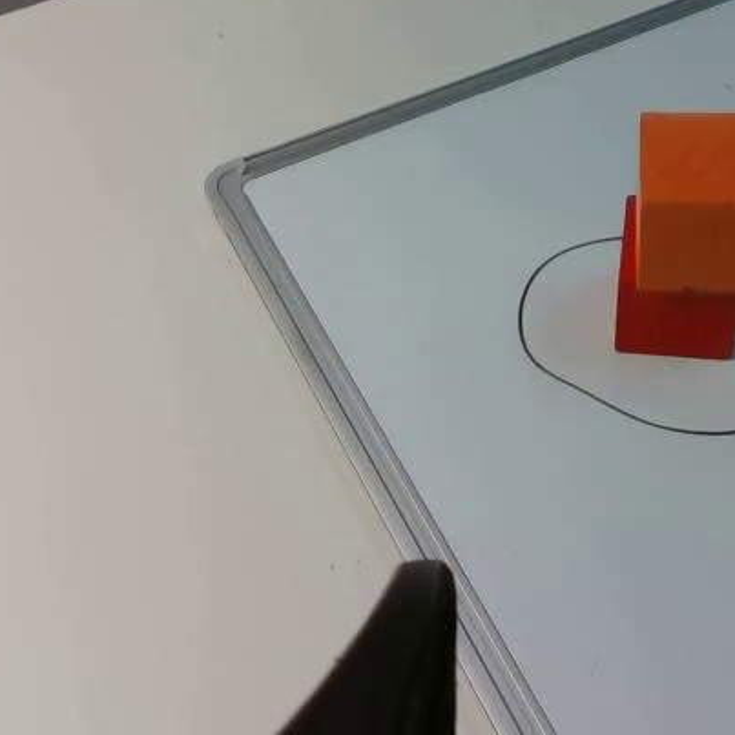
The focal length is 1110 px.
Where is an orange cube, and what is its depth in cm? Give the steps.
Location: (708, 192)
Edges: (706, 113), (706, 290)
Size in pixels = 290 − 113 = 177 px
Actual size ≈ 6.9 cm
Distance from the camera = focal length × actual size ÷ size in pixels = 1110 × 6.9 ÷ 177 = 43.3 cm
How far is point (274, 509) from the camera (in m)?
0.453
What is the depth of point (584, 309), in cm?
51.0
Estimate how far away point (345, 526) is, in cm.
44.6
